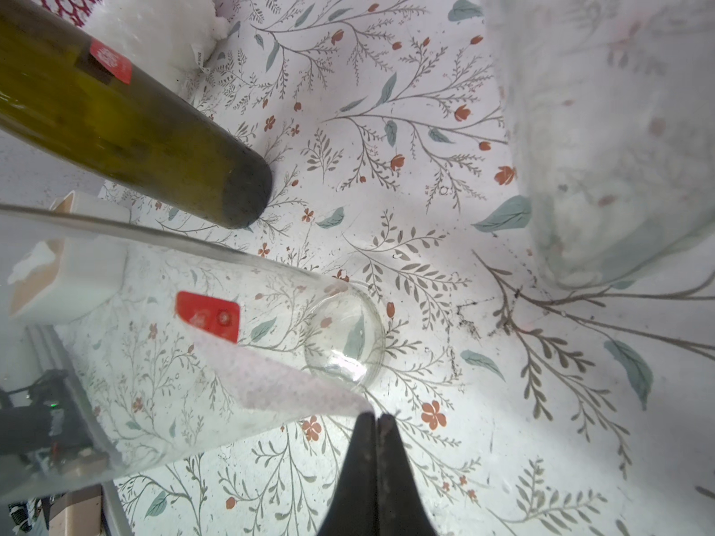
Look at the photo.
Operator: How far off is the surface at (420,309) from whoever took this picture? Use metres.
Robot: 0.19 m
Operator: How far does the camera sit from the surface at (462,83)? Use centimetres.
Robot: 21 cm
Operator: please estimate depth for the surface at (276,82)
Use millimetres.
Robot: 340 mm
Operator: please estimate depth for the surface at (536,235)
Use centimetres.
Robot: 16 cm
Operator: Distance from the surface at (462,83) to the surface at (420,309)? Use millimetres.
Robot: 154 mm
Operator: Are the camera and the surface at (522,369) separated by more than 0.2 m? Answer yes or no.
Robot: No
